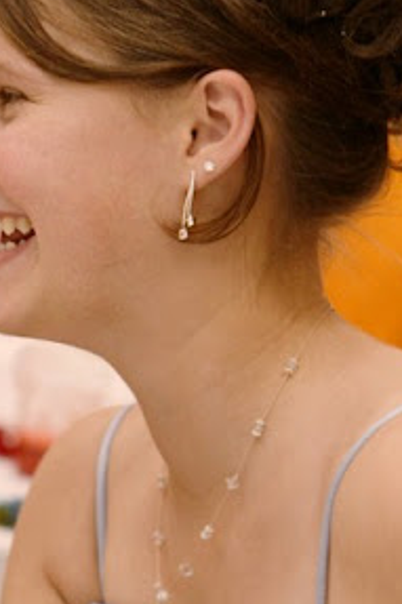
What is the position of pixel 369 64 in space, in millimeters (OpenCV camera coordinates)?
(124, -176, 2561)

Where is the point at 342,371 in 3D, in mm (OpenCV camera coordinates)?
(105, 52, 2570)

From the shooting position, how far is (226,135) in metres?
2.52

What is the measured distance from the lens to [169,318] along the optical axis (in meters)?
2.58

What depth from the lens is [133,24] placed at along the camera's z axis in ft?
8.17

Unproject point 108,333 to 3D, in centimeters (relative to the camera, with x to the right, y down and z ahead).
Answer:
(-7, 2, 257)

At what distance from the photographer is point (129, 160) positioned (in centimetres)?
249

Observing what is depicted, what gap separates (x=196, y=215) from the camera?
2534 millimetres

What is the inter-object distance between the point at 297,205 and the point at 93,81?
0.24 m

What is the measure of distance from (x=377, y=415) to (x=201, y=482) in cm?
25

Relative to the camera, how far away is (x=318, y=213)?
104 inches

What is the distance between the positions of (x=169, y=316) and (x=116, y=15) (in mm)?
235

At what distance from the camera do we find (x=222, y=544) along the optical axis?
2.63m

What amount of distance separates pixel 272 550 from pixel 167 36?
1.27ft

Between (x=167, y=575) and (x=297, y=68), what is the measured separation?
1.44 feet

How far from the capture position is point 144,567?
2773mm

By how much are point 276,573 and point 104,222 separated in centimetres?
29

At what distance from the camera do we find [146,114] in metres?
2.49
